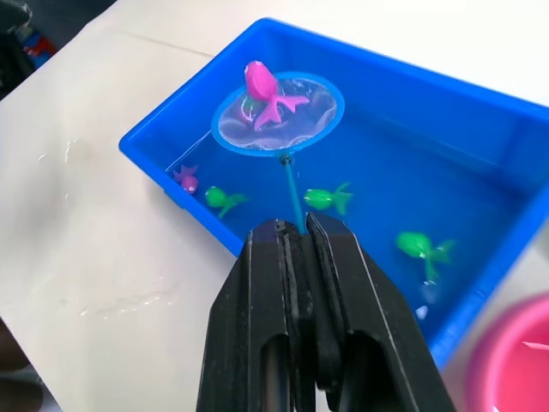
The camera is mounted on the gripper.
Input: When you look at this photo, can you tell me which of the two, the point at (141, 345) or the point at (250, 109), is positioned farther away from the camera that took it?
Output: point at (141, 345)
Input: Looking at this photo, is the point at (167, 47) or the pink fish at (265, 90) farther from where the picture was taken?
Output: point at (167, 47)
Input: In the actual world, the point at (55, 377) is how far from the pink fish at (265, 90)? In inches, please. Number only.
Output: 12.2
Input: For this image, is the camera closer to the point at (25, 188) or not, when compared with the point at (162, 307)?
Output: No
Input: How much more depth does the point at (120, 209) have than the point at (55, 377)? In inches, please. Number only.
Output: 3.4
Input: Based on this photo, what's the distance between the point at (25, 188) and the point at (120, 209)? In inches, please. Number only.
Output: 7.2
